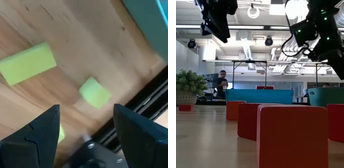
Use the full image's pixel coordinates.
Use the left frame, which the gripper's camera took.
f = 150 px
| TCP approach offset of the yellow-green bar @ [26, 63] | 7.2 centimeters |
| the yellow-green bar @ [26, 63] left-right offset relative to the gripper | 6.4 centimeters left |
